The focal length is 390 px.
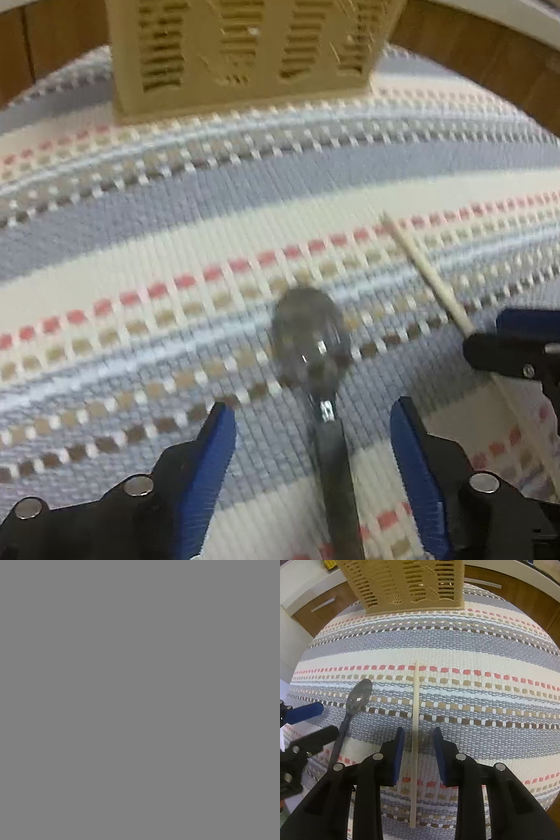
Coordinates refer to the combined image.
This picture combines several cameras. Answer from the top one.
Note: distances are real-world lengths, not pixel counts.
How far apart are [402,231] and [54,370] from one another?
184mm

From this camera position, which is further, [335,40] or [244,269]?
[335,40]

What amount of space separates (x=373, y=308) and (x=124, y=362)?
0.113 meters

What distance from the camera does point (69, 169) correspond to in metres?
0.195

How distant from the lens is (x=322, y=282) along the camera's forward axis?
0.180 meters

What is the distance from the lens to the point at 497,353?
14.7cm

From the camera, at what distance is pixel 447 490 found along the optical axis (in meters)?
0.070

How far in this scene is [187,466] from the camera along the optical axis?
0.082 meters

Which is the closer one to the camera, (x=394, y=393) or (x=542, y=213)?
(x=394, y=393)

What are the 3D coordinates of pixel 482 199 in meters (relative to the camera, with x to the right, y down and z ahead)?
(0.133, -0.056, 0.232)

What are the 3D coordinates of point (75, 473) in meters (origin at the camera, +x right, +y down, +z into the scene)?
(-0.081, 0.072, 0.122)

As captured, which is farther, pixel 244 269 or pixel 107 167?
pixel 107 167

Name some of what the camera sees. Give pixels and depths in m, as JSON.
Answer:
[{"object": "beige slotted utensil basket", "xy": [262, 2], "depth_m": 0.176}, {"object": "striped woven cloth", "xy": [62, 274], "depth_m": 0.163}, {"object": "dark grey spoon", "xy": [338, 465], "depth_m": 0.134}]

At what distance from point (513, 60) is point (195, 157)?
1.838 ft

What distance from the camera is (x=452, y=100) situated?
0.297 metres

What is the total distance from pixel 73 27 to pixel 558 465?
18.47 inches

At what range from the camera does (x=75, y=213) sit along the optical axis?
18.0 centimetres

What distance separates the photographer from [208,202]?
0.637ft
